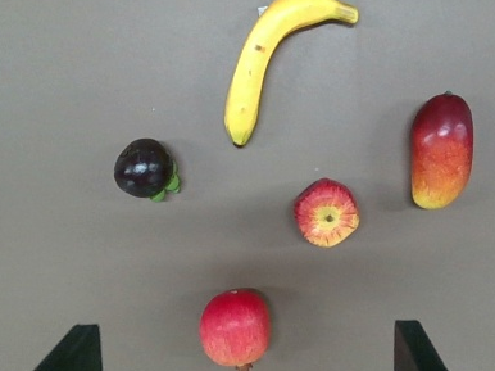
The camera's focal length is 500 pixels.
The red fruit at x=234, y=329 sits 368 millimetres from the gripper's fingertips.
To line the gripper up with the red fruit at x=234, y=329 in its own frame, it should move 40 millimetres left and 155 millimetres down.
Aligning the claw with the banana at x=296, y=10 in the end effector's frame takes 24 millimetres right and 168 millimetres up.
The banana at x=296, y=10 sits 394 millimetres from the gripper's fingertips.
